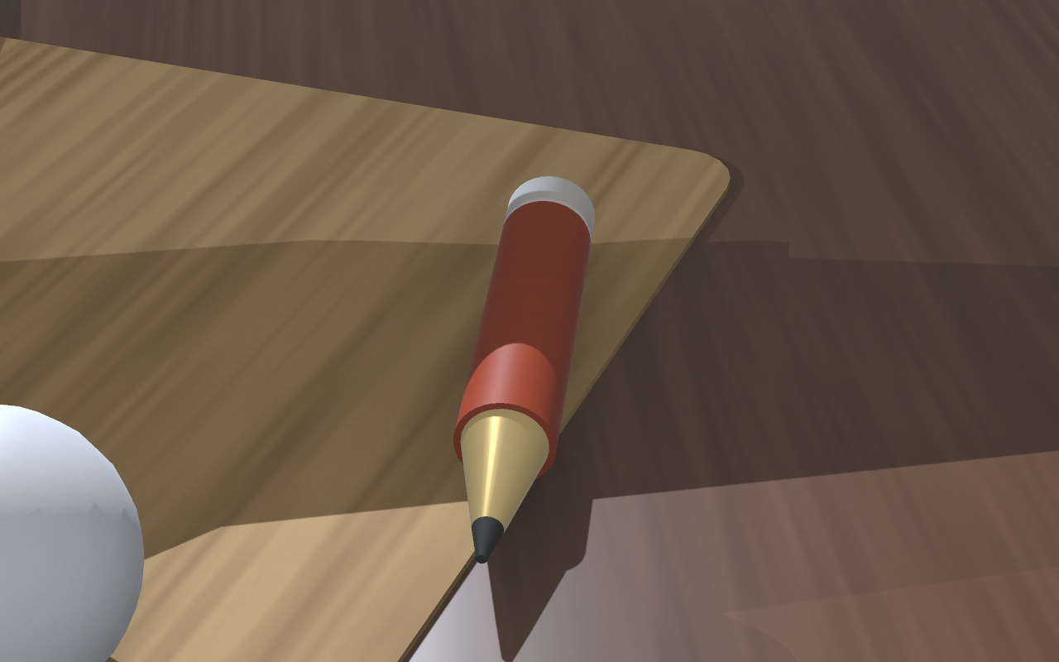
which farther the marker at (523, 352) or the surface at (296, 5) = surface at (296, 5)
farther item, the surface at (565, 230) vs the surface at (605, 50) = surface at (605, 50)
the surface at (125, 592) camera depth (cm) = 26.3
